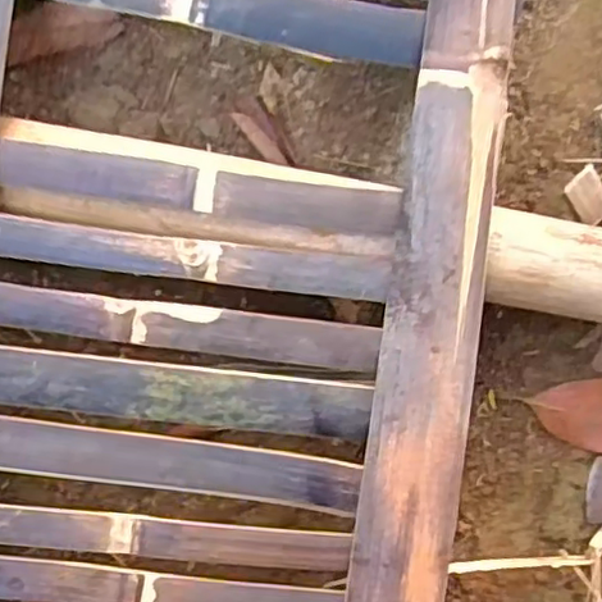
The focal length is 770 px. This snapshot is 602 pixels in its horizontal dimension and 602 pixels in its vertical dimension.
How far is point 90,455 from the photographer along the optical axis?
43.5cm

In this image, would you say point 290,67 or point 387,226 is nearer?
point 387,226

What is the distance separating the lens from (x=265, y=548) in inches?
16.74

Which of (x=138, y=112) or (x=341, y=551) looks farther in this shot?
(x=138, y=112)

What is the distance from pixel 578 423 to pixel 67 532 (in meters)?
0.343

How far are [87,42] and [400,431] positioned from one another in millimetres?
306

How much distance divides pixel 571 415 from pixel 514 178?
0.556 feet

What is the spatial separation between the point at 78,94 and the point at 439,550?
0.351 metres

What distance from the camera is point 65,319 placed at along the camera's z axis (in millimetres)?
436

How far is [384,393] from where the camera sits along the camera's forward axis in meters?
0.431

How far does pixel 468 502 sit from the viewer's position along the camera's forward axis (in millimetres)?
532

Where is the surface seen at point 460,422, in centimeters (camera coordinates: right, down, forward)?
(9.0, 6.9, 42.8)

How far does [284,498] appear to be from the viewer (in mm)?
435

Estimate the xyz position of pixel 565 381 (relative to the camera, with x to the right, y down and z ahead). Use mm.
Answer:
(186, 57, 532)

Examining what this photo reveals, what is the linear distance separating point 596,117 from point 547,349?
0.160 metres

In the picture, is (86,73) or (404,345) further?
(86,73)

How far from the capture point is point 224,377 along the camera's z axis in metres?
0.432

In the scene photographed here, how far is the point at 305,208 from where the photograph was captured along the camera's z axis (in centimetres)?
45.4

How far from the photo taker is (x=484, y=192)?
0.441 meters

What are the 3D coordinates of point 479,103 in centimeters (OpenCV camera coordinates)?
(10.1, -11.1, 44.2)

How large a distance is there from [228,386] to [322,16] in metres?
0.218
